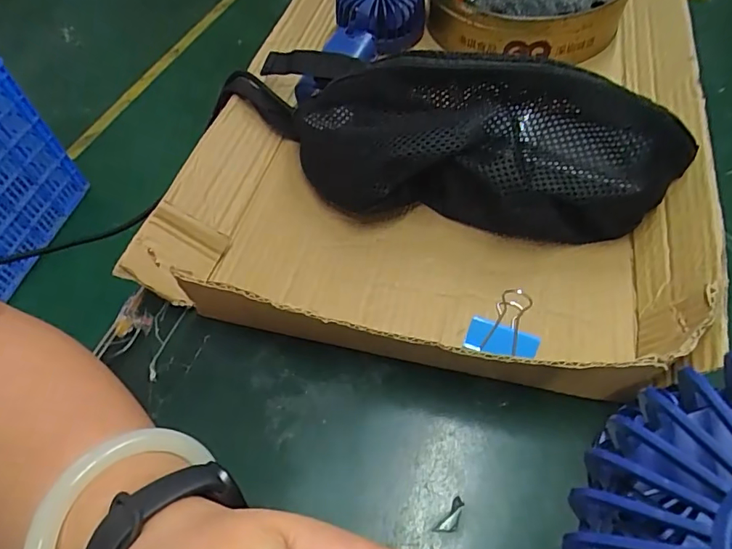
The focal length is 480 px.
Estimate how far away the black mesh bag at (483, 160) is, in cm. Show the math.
Edges: (213, 107), (687, 170)
Actual span ≈ 34.1 cm
Span in pixels = √((687 − 213)² + (170 − 107)²) = 478 px
Depth = focal length × actual span / span in pixels = 480 × 34.1 / 478 = 34.2 cm
